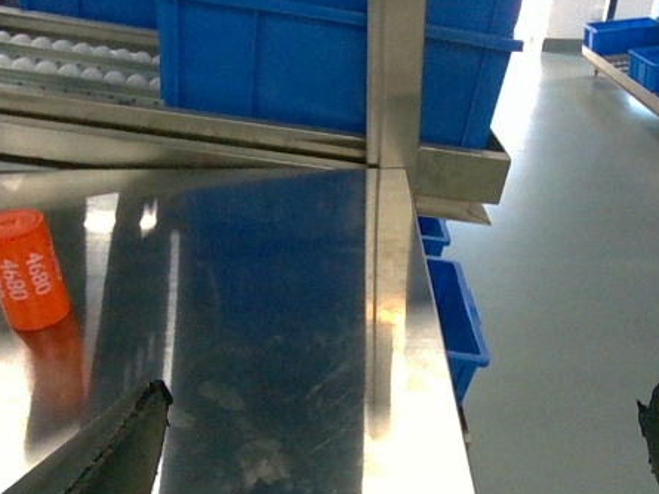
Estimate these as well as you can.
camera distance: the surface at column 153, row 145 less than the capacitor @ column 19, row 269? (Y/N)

N.

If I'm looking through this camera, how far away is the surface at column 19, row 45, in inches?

42.0

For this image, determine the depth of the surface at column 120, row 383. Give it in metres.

0.411

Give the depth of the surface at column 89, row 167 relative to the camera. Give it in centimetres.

78.7

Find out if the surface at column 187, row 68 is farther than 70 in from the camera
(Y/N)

N.

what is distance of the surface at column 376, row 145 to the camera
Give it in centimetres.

74.1

